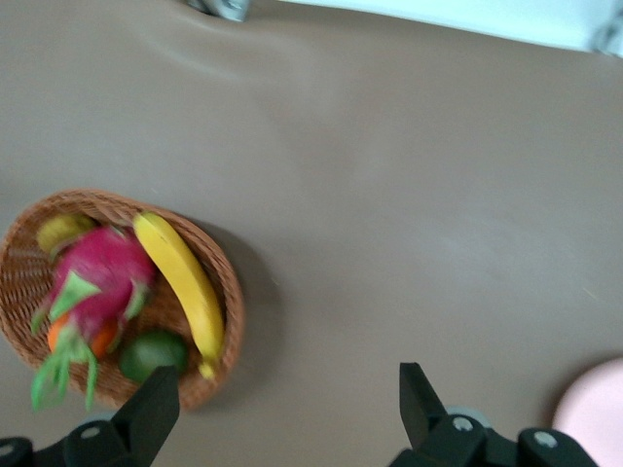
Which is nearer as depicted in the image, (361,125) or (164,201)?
(361,125)

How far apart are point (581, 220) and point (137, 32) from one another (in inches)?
24.82

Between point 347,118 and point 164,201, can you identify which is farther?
point 164,201

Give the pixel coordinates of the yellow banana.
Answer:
(181, 282)

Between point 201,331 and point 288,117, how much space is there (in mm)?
288

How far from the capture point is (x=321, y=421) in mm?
474

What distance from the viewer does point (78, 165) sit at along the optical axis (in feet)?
1.774

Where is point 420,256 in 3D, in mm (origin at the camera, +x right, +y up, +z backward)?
(130, -26, -461)

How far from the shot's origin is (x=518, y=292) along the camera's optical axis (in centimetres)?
44.1

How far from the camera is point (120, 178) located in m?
0.529

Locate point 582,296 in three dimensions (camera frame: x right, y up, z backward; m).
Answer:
(0.310, -0.071, -0.430)

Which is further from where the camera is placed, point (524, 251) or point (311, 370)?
point (311, 370)

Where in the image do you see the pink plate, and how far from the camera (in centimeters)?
(596,409), 41.3 centimeters

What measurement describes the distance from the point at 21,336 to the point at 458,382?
21.21 inches

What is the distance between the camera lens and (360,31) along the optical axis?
0.480 meters

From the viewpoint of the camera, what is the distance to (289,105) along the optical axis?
493 millimetres

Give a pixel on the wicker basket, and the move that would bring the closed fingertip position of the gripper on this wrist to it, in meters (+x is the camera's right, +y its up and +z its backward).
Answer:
[88, 198], offset (-0.272, 0.105, -0.304)

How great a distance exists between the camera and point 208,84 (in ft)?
1.678

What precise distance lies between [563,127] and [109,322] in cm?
58.6

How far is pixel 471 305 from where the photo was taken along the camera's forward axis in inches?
17.68
